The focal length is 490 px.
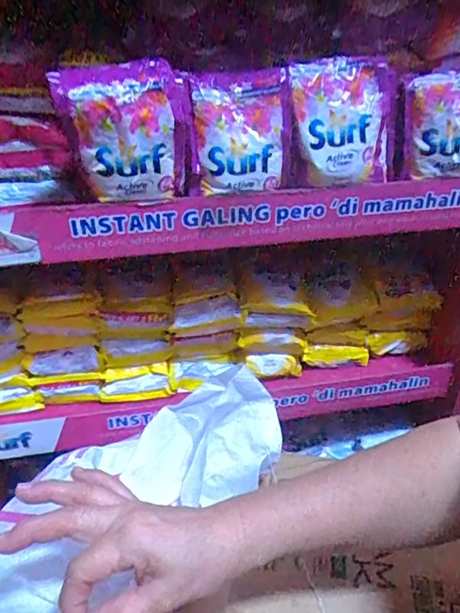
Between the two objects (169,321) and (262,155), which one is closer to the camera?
(262,155)

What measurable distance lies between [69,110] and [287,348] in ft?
1.208

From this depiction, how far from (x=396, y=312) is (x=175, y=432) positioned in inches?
12.42

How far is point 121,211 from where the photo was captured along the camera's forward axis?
0.426 metres

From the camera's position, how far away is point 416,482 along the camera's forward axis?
34.2 centimetres

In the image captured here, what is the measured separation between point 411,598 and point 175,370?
337mm

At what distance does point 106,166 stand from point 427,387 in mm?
458

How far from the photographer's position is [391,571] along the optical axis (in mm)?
430

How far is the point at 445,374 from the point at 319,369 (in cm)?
15.3

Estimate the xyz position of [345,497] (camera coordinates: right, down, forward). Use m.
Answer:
(0.081, 0.133, 0.341)

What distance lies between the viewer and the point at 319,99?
1.375 feet

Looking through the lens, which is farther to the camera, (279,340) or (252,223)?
(279,340)

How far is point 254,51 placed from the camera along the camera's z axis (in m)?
0.410

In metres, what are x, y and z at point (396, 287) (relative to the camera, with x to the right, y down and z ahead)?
(0.199, -0.022, 0.582)

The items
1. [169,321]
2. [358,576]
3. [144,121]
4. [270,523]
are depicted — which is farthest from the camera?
[169,321]

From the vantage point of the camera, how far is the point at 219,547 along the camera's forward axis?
320 mm

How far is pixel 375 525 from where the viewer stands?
0.338 metres

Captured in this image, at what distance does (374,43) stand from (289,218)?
0.517 ft

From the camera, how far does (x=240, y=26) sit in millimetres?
404

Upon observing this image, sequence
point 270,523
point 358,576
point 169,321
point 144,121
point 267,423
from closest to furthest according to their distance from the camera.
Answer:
1. point 270,523
2. point 144,121
3. point 358,576
4. point 267,423
5. point 169,321

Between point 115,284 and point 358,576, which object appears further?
point 115,284

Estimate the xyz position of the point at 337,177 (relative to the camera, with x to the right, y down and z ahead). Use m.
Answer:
(0.097, -0.117, 0.442)

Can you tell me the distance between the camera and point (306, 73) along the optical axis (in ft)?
1.375
